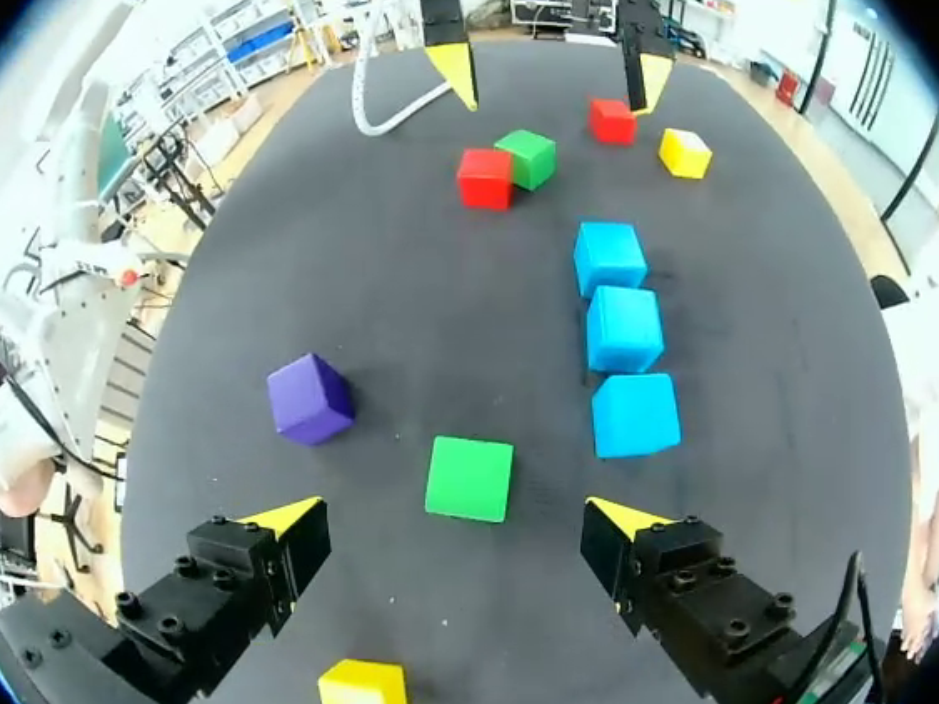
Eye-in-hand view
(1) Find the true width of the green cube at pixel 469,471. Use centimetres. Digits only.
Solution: 2.9
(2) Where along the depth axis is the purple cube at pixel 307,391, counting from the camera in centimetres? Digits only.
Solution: 14.6
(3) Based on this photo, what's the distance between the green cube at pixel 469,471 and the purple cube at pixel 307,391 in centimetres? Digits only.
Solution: 7.9
